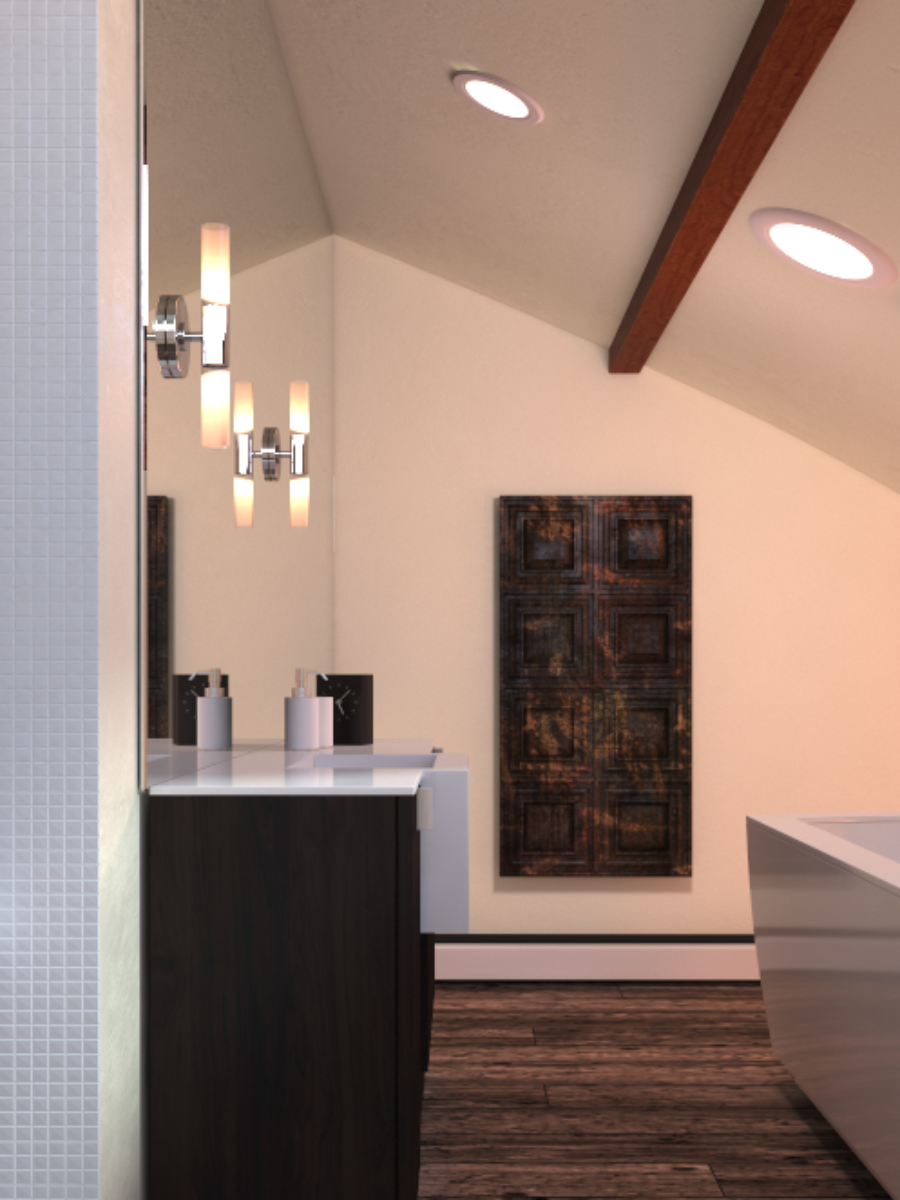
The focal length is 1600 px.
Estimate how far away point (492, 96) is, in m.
3.520
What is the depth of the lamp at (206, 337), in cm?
239.3
